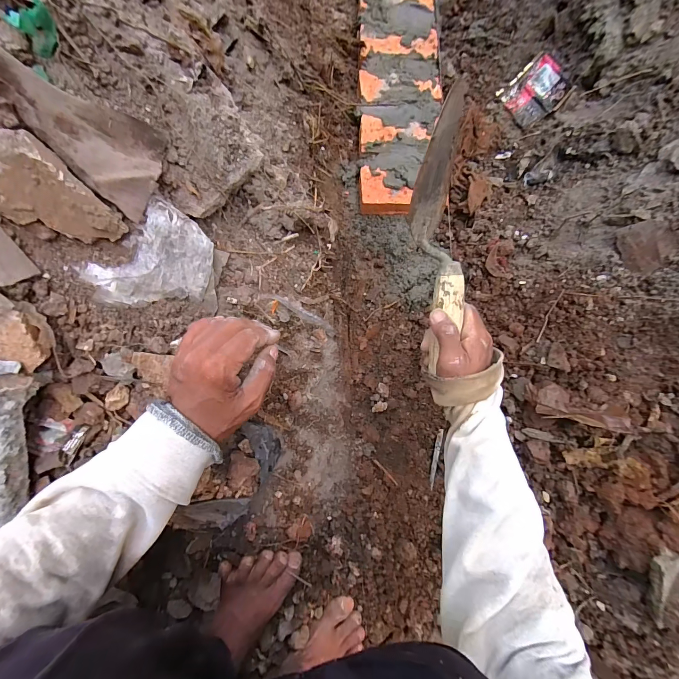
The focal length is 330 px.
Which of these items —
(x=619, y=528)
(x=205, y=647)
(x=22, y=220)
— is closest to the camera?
(x=22, y=220)

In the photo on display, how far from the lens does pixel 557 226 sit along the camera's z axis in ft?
1.775

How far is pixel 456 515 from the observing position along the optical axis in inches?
13.81

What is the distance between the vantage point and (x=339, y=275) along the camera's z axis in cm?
57.6

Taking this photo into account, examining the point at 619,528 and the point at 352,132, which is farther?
the point at 352,132

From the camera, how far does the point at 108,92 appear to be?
284 mm

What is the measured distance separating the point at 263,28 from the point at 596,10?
0.515 meters

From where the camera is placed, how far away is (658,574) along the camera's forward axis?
1.315 feet

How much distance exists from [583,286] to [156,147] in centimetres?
58.9

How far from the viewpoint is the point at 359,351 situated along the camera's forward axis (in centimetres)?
57.4

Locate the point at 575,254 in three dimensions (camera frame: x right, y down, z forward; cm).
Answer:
(37.8, -13.6, 52.2)

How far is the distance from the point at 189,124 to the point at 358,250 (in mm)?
343

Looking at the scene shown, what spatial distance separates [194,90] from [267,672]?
0.717m

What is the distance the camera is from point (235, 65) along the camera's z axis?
467 mm

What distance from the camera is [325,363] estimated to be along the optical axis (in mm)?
497

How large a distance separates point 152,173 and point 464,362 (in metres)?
0.347

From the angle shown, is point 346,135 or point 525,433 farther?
point 346,135

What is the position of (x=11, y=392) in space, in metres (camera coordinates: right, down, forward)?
(-0.255, 0.041, 0.253)

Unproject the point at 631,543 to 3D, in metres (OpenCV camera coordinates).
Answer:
(0.385, 0.269, 0.430)

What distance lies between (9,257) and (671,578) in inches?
30.05

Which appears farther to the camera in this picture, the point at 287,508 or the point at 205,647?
the point at 287,508

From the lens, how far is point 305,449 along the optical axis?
46.6cm

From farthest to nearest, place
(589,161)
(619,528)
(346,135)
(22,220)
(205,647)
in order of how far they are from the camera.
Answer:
1. (346,135)
2. (589,161)
3. (619,528)
4. (205,647)
5. (22,220)
